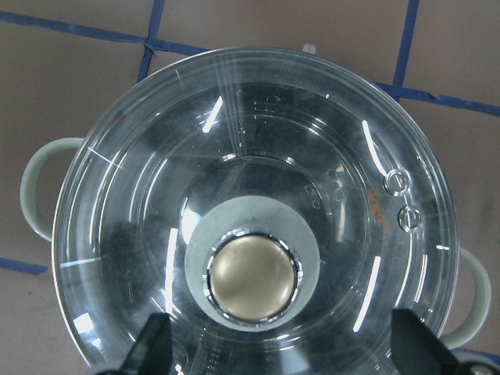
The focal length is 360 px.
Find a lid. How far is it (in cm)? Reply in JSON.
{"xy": [255, 197], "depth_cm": 18.3}
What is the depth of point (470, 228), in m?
0.354
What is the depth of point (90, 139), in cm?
21.4
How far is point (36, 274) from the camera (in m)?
0.360
